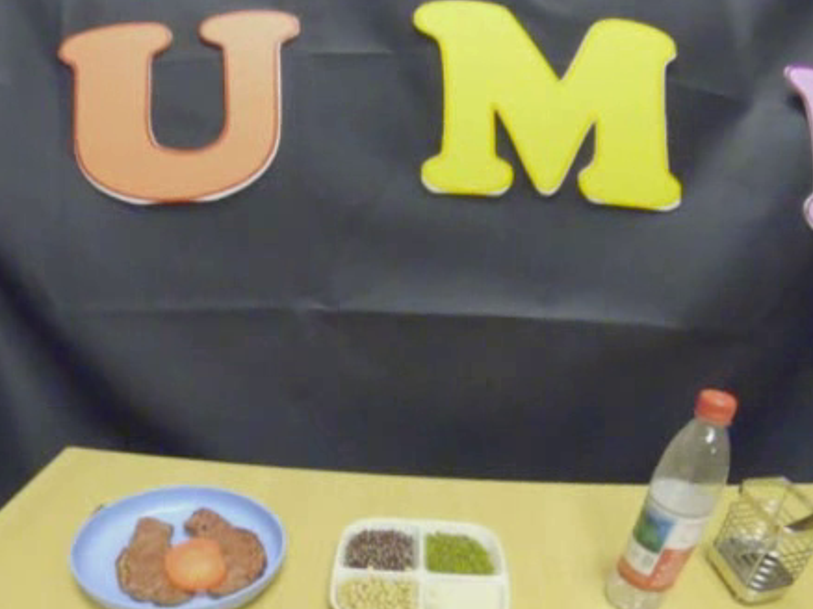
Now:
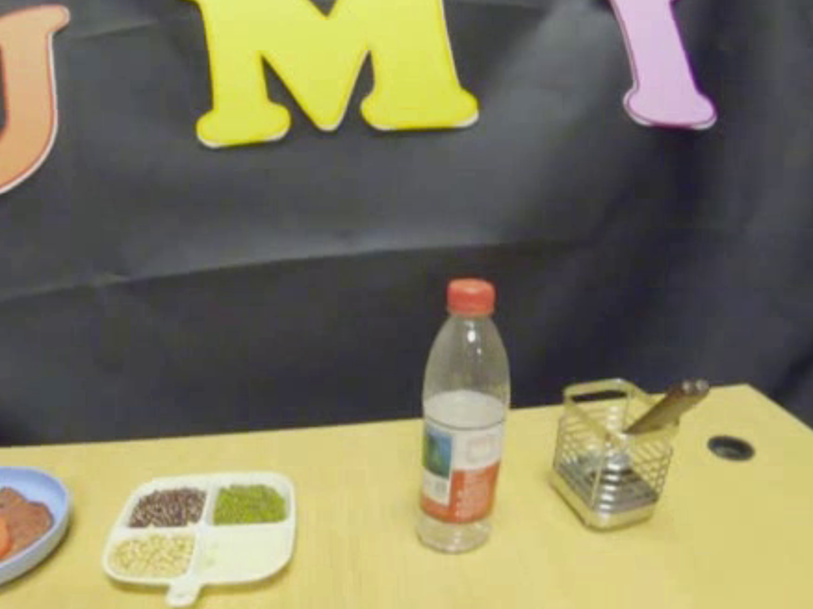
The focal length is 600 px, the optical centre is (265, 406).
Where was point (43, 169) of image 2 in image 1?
[259, 183]
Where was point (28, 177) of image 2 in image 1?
[243, 188]
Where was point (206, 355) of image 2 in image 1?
[398, 394]
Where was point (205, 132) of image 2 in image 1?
[429, 176]
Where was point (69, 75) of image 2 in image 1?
[295, 90]
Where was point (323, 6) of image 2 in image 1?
[558, 69]
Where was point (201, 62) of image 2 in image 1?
[435, 103]
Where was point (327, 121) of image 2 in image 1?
[547, 185]
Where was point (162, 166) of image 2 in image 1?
[378, 200]
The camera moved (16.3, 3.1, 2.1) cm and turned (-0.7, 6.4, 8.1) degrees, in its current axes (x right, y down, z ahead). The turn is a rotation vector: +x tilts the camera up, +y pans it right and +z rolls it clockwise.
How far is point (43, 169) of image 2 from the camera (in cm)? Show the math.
Same point in image 1: (259, 183)
Lens distortion: too large to triangulate
Depth by eye ≈ 68.4 cm
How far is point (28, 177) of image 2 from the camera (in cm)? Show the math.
Same point in image 1: (243, 188)
Lens distortion: too large to triangulate
Depth by eye ≈ 68.5 cm
